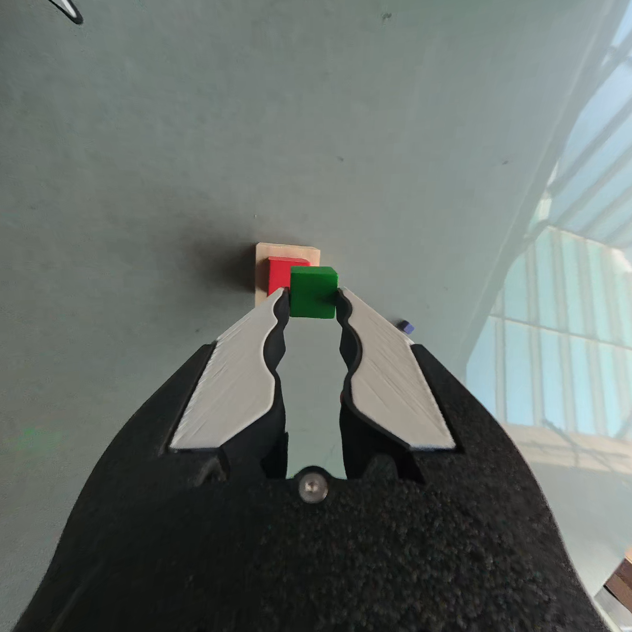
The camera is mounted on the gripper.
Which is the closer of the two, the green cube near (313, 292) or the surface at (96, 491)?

surface at (96, 491)

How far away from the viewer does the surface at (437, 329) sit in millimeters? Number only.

308

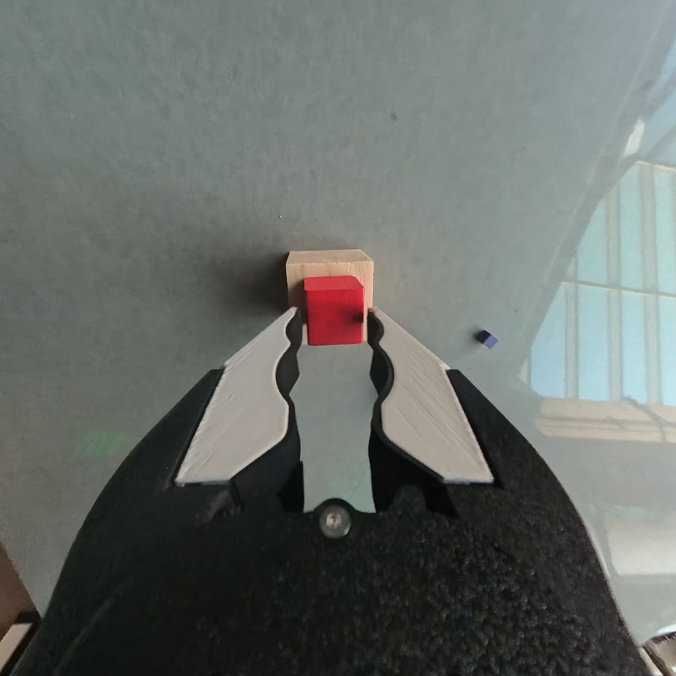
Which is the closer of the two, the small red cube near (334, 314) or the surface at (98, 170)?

small red cube near (334, 314)

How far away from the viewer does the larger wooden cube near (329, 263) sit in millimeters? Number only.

159

